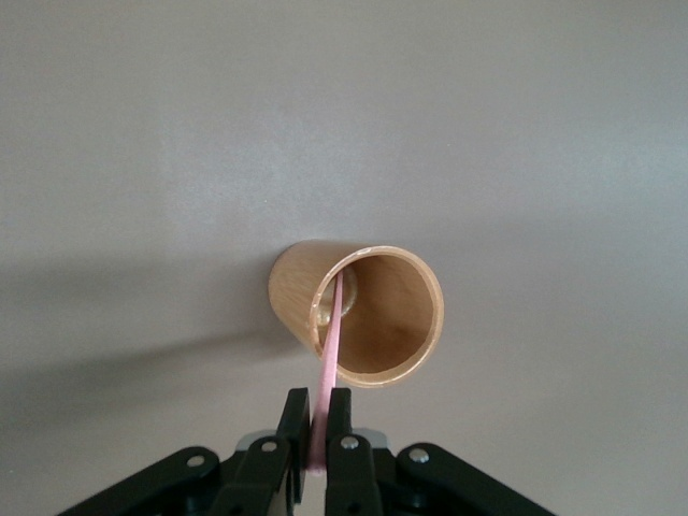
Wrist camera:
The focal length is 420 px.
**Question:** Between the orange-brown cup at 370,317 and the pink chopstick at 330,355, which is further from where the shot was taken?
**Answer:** The orange-brown cup is more distant.

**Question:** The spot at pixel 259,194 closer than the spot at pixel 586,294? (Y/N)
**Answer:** Y

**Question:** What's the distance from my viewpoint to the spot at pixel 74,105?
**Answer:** Approximately 0.27 metres.

